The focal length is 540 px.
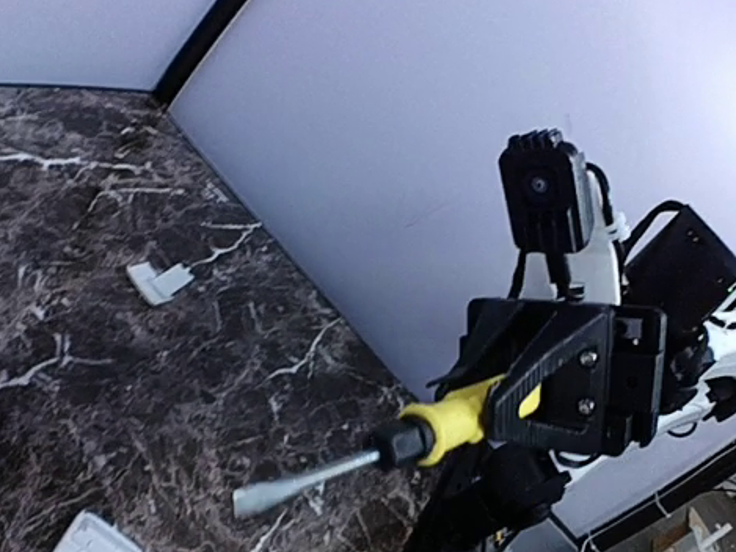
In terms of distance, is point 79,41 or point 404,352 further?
point 404,352

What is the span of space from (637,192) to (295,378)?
48.1 cm

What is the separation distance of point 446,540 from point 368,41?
0.66 m

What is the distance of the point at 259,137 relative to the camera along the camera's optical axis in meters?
0.82

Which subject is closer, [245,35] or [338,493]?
[338,493]

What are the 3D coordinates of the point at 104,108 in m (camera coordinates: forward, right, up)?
(0.660, -0.362, 0.234)

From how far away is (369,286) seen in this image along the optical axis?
792 millimetres

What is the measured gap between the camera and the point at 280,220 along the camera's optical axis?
0.83 meters

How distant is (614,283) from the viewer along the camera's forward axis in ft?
0.77

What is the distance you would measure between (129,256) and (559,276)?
433mm

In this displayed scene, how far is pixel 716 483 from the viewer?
61.5 centimetres

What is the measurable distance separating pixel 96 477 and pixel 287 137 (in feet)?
1.94

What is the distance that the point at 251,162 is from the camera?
2.724 ft

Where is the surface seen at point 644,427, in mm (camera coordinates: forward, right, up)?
(212, 123, -66)

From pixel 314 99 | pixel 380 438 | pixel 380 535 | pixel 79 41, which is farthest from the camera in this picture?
pixel 314 99

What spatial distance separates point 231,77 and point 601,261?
74.4cm

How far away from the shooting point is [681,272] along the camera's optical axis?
0.26 meters

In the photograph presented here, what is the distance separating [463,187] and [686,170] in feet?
0.98

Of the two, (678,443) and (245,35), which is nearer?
(678,443)

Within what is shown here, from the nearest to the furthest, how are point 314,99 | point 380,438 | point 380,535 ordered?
point 380,438
point 380,535
point 314,99

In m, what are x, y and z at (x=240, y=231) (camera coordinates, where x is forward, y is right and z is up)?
(0.701, -0.168, 0.060)

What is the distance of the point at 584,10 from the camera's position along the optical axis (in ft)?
1.99

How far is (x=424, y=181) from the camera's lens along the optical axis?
73.4 cm
